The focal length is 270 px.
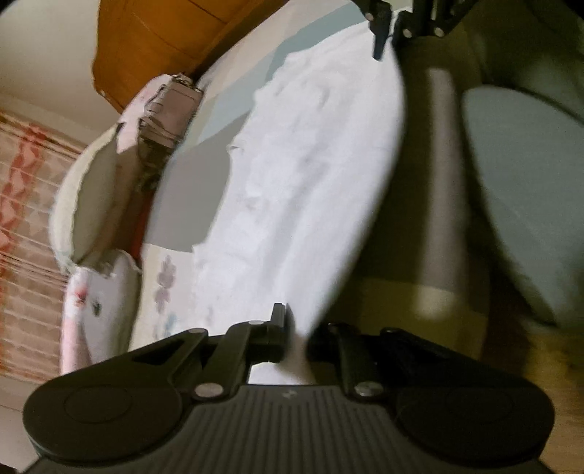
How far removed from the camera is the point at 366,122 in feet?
0.559

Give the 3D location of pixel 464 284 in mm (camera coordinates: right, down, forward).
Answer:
(103, 22, 134)

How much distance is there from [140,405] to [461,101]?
256 millimetres

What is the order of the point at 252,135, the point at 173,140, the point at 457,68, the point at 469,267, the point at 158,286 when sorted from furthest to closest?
the point at 173,140, the point at 158,286, the point at 252,135, the point at 457,68, the point at 469,267

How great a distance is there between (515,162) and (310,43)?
34.8cm

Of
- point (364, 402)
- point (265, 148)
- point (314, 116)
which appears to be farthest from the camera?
point (265, 148)

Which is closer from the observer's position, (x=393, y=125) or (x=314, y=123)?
(x=393, y=125)

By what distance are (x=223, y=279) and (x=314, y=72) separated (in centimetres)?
25.0

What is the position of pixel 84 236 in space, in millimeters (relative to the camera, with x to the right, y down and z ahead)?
(-550, -25, 581)

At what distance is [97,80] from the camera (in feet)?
3.762

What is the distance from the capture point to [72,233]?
0.529m

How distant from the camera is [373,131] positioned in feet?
0.529

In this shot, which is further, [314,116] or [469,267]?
[314,116]

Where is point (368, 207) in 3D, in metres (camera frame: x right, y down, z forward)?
(0.044, -0.021, 0.144)

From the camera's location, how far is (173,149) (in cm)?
74.1

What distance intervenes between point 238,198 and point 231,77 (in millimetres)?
463

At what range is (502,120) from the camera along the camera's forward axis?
0.135 meters

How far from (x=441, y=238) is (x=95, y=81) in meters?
1.978

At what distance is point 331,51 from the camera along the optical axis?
249mm

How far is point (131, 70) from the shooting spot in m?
0.994

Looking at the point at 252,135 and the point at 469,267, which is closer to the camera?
the point at 469,267

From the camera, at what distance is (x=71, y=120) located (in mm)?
1752
